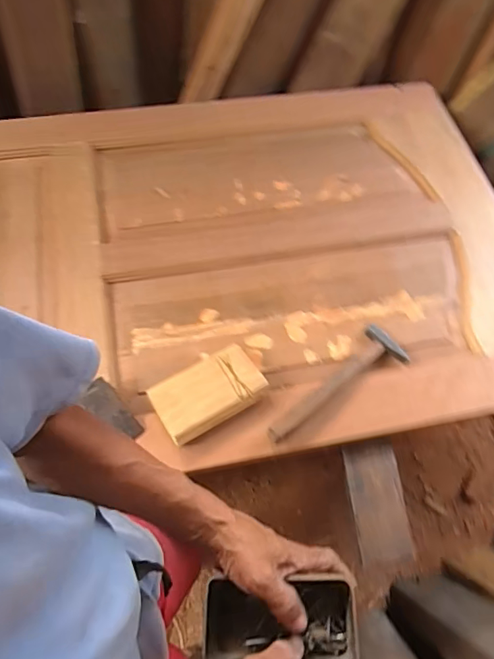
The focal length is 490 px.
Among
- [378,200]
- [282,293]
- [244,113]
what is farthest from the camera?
[244,113]

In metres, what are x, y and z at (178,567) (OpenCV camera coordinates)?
(-0.123, 0.423, 0.867)

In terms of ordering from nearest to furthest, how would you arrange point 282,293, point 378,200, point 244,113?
point 282,293 → point 378,200 → point 244,113

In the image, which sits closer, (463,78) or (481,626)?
(481,626)

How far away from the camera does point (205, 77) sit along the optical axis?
117.4 cm

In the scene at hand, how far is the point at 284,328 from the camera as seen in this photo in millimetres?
862

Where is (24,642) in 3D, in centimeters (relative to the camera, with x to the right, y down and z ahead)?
(-13.1, 18.4, 28.7)

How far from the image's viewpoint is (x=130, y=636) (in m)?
0.39

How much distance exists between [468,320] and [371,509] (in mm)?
394

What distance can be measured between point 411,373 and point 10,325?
0.66 m

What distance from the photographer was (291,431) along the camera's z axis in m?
0.75

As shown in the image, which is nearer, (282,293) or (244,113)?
(282,293)

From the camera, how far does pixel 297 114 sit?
3.679 ft

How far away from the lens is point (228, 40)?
1143mm

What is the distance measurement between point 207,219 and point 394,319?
16.24 inches

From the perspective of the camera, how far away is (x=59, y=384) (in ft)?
1.40

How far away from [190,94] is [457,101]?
0.69 metres

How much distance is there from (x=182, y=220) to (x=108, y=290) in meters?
0.21

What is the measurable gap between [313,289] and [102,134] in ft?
1.82

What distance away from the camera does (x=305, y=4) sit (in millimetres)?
1171

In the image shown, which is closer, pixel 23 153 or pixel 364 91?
pixel 23 153

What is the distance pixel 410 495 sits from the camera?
1.40m

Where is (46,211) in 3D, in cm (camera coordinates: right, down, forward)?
(-39.4, -23.1, 95.7)
